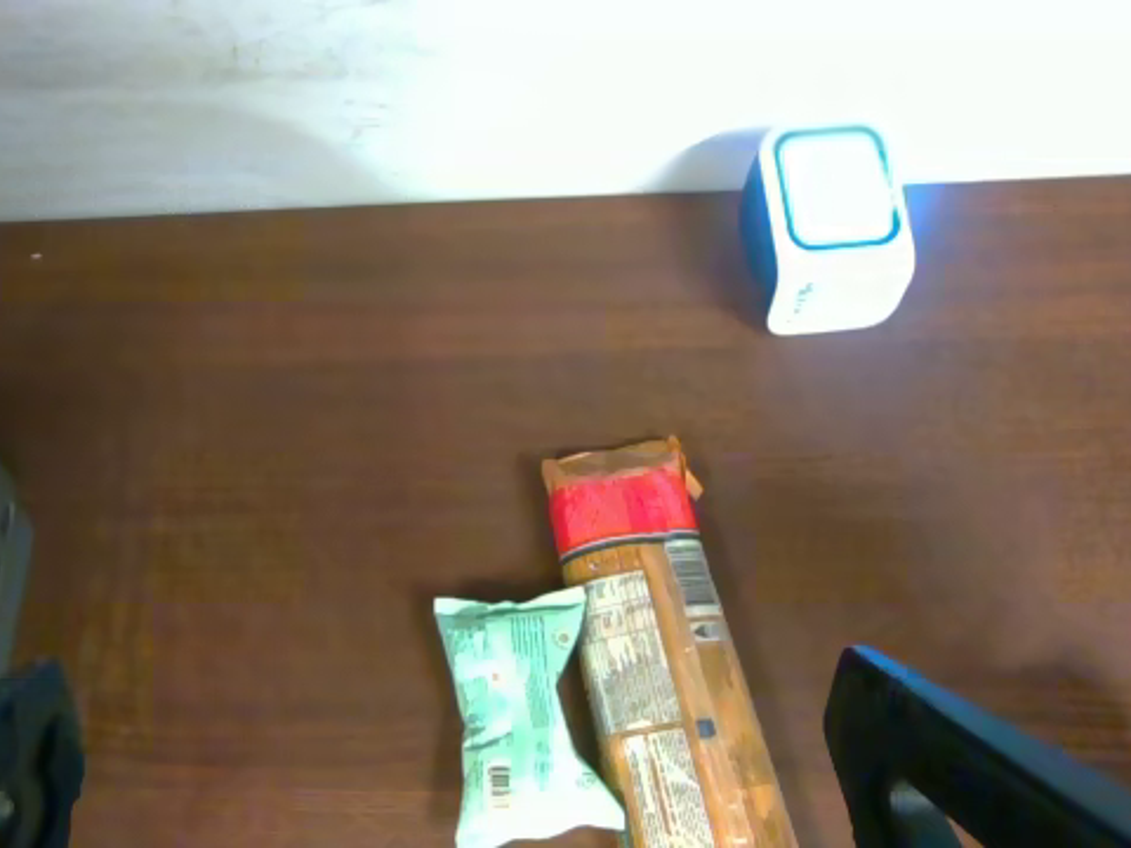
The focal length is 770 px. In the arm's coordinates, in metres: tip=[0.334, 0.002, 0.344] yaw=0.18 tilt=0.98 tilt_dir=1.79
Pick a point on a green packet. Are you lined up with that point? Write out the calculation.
Green packet: pixel (536, 792)
Spot straight below the gripper: (492, 828)
Gap right in the image ≈ 0.023 m
Gap up in the image ≈ 0.015 m
Image right, in the arm's axes = (cos(yaw), sin(yaw)) = (cos(0.18), sin(0.18)) = (0.984, 0.179)
Image up, in the arm's axes = (-sin(yaw), cos(yaw)) = (-0.179, 0.984)
Move = gap right · image right + gap up · image up = 0.023 · (0.984, 0.179) + 0.015 · (-0.179, 0.984) = (0.020, 0.019) m
Goal = tip + move = (0.334, 0.002) + (0.020, 0.019) = (0.354, 0.021) m
Length of the move = √(0.020² + 0.019²) = 0.028 m
Lined up (within 0.02 m)? 0.028 ≥ 0.02, so no
